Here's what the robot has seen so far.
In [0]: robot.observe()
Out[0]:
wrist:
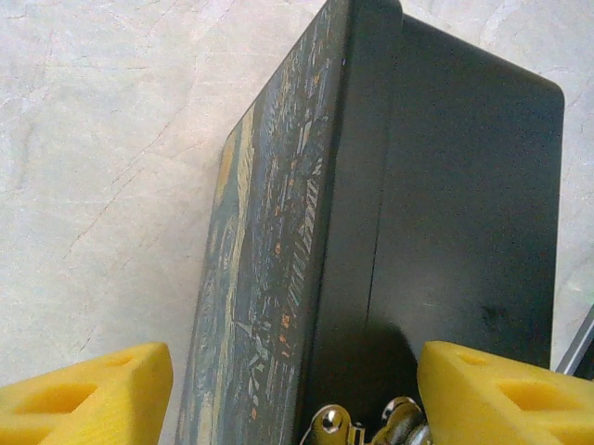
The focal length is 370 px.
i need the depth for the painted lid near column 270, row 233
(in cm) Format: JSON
{"result_cm": 12.2}

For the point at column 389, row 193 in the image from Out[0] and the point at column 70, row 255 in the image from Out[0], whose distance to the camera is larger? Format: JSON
{"result": "point at column 70, row 255 in the image from Out[0]"}

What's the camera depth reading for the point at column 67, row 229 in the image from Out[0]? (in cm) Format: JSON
{"result_cm": 22.3}

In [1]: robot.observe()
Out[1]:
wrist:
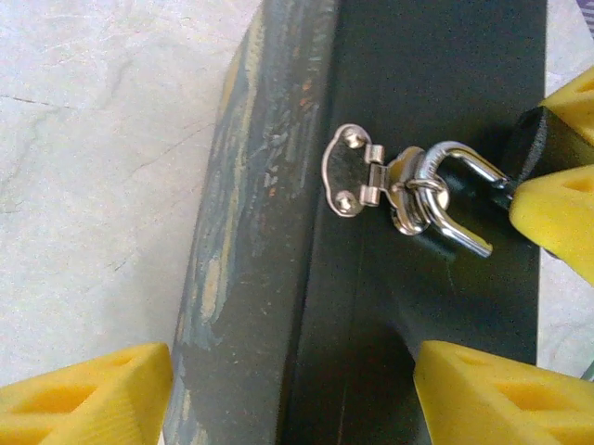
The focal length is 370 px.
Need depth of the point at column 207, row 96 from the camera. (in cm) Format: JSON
{"result_cm": 26.2}

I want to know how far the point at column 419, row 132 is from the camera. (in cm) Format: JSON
{"result_cm": 10.1}

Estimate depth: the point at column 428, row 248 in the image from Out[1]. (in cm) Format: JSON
{"result_cm": 9.8}

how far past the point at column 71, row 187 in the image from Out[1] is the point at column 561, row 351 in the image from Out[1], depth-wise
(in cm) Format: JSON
{"result_cm": 14.7}

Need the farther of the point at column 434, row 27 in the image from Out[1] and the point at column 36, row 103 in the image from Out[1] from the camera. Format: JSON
{"result": "point at column 36, row 103 in the image from Out[1]"}

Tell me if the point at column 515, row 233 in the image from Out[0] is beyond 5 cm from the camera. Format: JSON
{"result": true}

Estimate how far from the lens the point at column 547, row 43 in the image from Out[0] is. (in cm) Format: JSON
{"result_cm": 37.6}

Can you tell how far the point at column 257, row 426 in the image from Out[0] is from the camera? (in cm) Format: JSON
{"result_cm": 10.2}

